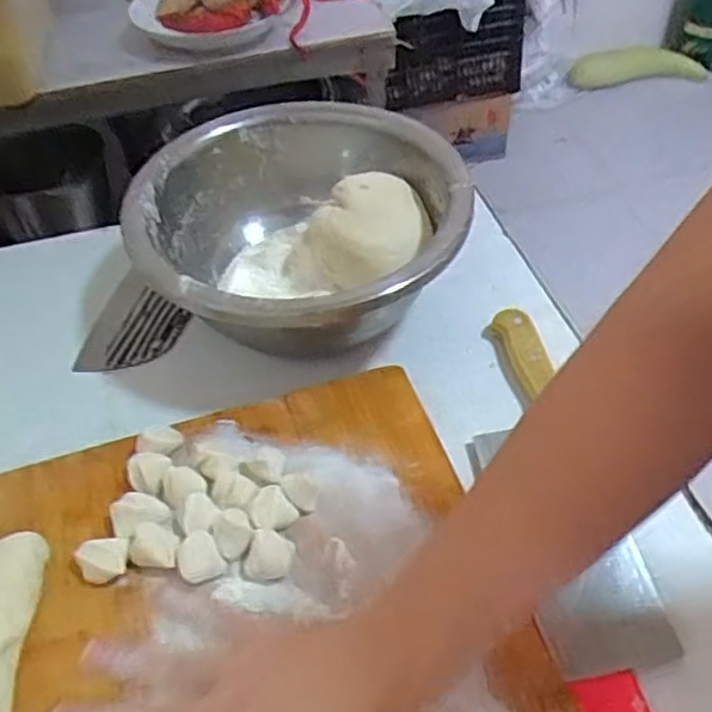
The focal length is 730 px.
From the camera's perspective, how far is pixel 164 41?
37.31 inches

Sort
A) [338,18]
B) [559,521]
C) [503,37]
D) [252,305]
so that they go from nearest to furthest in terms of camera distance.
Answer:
[559,521] < [252,305] < [338,18] < [503,37]

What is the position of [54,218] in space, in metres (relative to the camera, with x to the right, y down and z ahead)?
(-0.446, -0.204, 1.082)

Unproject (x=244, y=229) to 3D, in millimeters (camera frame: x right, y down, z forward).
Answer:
(-108, -122, 705)

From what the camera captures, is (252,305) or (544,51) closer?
(252,305)

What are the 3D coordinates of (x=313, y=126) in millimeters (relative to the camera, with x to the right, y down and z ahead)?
(-40, -219, 697)

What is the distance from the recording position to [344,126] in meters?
0.688

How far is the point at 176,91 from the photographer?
96.9 cm

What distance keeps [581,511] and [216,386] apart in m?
0.363

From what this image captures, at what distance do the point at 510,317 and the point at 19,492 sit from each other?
15.50 inches

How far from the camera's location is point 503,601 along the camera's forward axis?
1.081ft

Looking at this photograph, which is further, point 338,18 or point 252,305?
point 338,18

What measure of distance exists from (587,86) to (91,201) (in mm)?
1691

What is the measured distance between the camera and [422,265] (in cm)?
52.5

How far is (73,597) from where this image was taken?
453mm

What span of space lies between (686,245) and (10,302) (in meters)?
0.607

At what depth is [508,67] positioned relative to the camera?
6.371 ft

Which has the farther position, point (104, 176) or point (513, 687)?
point (104, 176)

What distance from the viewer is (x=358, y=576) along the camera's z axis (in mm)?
451

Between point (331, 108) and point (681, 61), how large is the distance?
1.971 m

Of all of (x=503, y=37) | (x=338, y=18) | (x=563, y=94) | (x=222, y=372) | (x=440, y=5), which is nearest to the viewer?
(x=222, y=372)

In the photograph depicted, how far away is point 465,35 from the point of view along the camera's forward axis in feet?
5.776

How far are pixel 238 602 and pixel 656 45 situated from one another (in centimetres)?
234.3
